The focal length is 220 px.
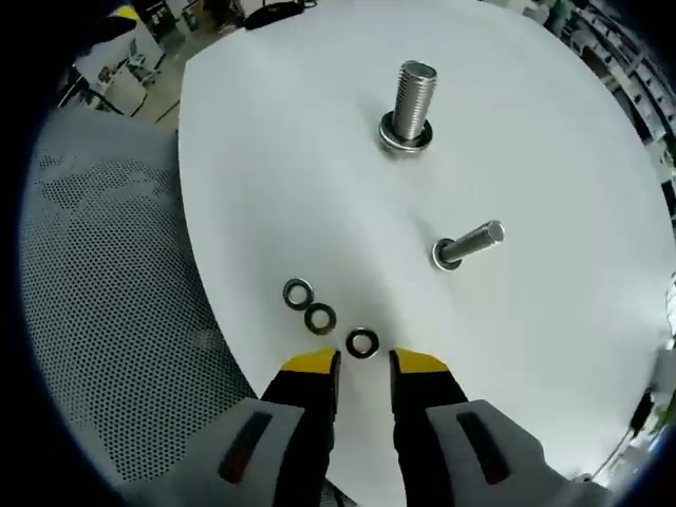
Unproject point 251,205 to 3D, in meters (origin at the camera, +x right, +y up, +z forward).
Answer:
(-0.072, 0.034, 0.146)

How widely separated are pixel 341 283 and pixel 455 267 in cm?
7.0

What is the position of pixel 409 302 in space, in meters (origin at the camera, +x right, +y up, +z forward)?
(0.034, -0.030, 0.131)

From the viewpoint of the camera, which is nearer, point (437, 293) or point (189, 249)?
point (437, 293)

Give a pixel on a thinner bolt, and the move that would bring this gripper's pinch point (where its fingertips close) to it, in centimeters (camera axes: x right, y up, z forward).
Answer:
[465,245], offset (4.1, 5.9, -3.3)

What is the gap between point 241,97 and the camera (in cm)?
16.9

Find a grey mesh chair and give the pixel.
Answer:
(106, 317)

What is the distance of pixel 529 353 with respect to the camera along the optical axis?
0.394 feet

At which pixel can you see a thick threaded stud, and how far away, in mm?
(410, 106), 101 mm

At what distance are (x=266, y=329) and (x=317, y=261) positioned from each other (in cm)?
5.6

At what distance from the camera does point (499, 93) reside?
0.158 meters

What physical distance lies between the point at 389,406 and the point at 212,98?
0.341 meters

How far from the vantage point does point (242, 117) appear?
163 millimetres

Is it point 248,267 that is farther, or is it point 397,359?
point 248,267

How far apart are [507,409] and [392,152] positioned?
0.222m

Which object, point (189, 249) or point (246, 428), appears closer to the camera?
point (246, 428)

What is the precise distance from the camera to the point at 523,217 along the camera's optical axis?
0.137 meters

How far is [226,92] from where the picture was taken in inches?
6.86

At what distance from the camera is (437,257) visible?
12.8 cm

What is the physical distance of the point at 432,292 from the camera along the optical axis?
132 millimetres
